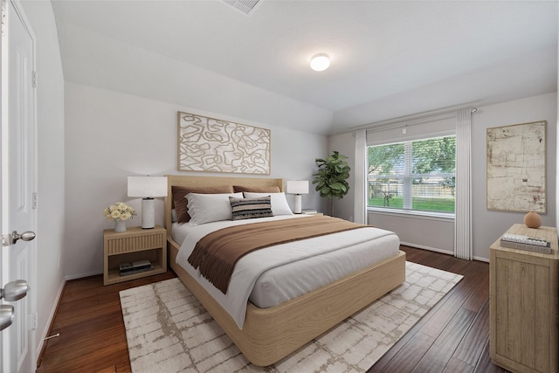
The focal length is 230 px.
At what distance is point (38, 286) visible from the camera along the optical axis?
1.48 meters

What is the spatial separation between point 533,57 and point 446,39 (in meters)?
1.18

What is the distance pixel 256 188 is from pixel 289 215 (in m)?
0.79

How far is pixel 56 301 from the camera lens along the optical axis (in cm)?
204

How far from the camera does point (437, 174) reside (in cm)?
392

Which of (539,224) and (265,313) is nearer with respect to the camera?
(265,313)

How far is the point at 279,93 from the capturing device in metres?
3.78

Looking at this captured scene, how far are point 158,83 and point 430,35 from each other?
10.3 ft

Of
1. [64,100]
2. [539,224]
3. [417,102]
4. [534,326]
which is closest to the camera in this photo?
[534,326]

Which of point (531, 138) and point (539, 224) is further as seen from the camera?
point (531, 138)

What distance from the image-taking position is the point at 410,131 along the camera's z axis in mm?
4066

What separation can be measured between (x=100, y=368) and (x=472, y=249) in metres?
4.46

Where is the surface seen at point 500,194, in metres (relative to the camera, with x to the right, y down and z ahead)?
(3.09, 0.11, 3.16)

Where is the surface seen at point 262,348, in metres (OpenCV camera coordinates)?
(-0.10, 0.95, 1.32)

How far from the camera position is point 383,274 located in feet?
7.00

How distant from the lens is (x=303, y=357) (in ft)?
4.79

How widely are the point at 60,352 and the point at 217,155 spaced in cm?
273

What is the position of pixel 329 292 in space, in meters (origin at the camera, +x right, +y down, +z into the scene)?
(0.37, 0.77, 1.64)

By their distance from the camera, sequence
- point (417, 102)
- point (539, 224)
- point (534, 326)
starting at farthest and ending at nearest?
point (417, 102)
point (539, 224)
point (534, 326)

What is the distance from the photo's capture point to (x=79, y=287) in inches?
94.6

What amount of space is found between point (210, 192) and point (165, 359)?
2057mm

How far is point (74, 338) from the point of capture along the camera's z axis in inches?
64.4

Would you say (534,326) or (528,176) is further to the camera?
(528,176)
